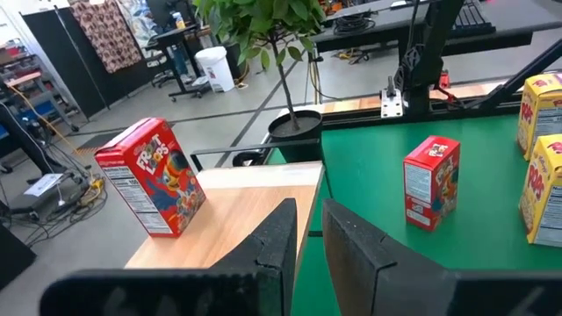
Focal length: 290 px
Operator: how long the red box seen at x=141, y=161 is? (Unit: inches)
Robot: About 5.0 inches.
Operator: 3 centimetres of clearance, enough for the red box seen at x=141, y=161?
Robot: no
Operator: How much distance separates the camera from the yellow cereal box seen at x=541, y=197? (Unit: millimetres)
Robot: That's 331 millimetres.
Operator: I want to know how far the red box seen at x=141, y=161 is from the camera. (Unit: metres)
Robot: About 0.288 metres from the camera.
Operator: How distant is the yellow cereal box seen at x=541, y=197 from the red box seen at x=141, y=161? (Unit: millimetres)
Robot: About 451 millimetres, straight-line.
